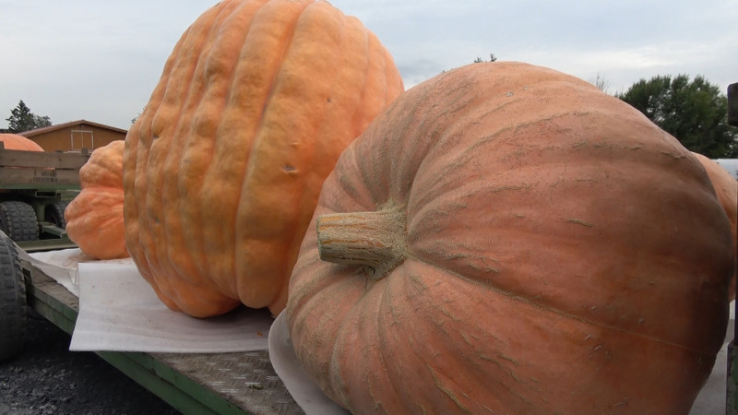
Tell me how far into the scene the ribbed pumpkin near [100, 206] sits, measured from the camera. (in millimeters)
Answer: Approximately 4893 millimeters.
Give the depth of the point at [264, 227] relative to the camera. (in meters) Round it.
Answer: About 2.90 meters from the camera.
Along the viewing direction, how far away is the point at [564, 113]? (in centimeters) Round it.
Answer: Looks like 221 centimeters.
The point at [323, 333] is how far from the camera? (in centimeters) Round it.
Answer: Roughly 247 centimeters.
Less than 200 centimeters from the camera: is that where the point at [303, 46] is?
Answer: nope
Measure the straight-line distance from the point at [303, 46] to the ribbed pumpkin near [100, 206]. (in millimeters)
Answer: 2451 millimeters or so.
